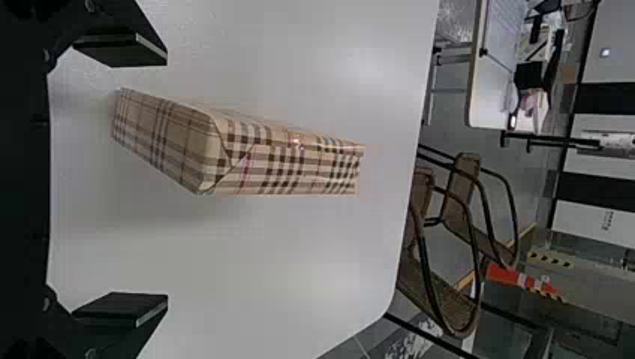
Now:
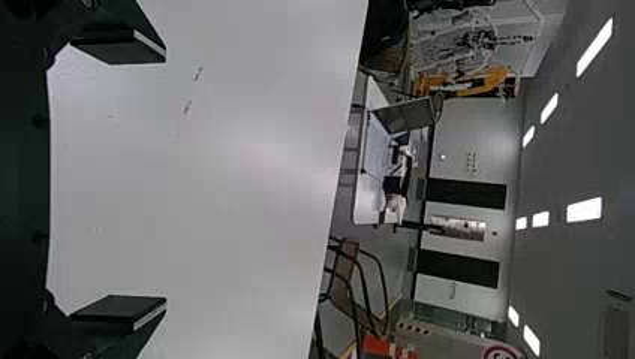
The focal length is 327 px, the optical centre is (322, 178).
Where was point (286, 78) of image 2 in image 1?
out of view
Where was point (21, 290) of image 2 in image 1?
on the gripper
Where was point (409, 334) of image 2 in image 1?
[544, 265]
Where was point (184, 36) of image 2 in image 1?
out of view
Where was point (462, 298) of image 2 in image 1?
[620, 230]
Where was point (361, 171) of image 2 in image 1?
[481, 52]
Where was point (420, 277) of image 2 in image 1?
[560, 204]
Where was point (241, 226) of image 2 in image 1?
[223, 74]
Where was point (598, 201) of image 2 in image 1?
out of view
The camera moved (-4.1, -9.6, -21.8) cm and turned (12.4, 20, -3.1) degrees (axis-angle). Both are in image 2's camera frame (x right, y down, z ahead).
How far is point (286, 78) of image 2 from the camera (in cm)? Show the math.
Same point in image 1: out of view, so can't triangulate
Estimated depth ≈ 49.8 cm
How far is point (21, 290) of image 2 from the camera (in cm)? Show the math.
Same point in image 1: it moves with the camera, so can't triangulate
Estimated depth ≈ 8.6 cm
